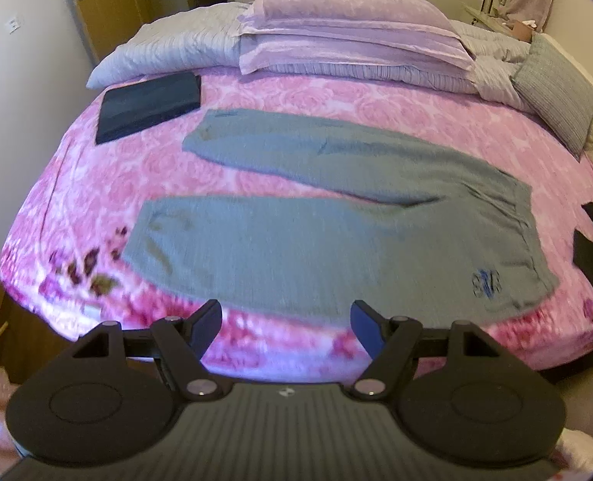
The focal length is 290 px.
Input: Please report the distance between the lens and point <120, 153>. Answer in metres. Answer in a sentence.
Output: The estimated depth of point <120, 153> from the camera is 0.649 metres.
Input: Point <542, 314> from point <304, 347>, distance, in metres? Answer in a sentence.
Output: Between point <542, 314> and point <304, 347>, the distance is 0.469 metres.
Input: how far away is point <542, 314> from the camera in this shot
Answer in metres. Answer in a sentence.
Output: Seen from the camera, point <542, 314> lies at a depth of 0.409 metres.
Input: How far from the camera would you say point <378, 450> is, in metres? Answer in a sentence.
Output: The range from the camera to point <378, 450> is 0.044 metres.
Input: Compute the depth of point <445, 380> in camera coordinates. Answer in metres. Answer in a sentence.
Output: Point <445, 380> appears at a camera distance of 0.061 metres.
